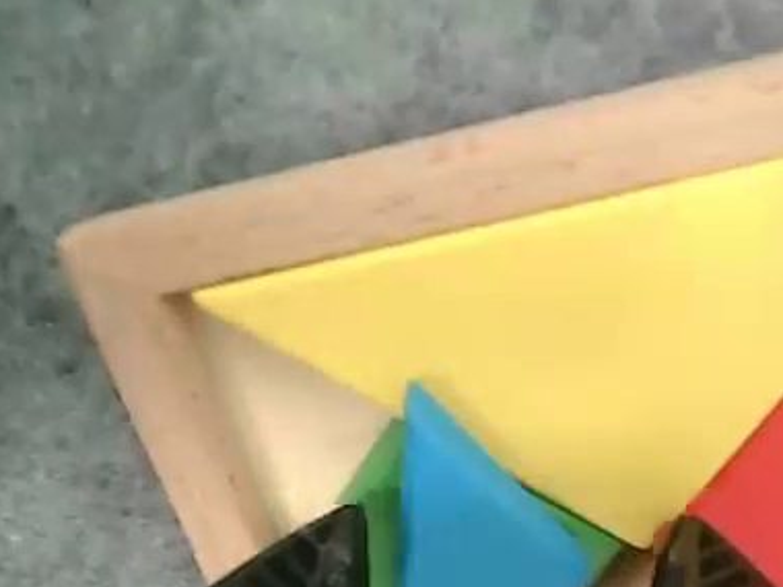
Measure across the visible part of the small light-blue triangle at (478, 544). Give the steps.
Real span ~ 2.2 cm
Endpoints: (404, 541), (579, 549)
Apparent span = sqrt((579 - 404)**2 + (549 - 541)**2) = 175 px
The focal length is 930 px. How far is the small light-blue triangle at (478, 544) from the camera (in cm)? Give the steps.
Distance from the camera = focal length * real span / apparent span = 930 * 2.2 / 175 = 11.7 cm
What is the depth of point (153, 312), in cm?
11.4
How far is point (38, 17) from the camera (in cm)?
10.7
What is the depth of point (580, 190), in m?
0.107
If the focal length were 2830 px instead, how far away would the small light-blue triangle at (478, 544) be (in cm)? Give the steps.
Distance from the camera = focal length * real span / apparent span = 2830 * 2.2 / 175 = 35.6 cm
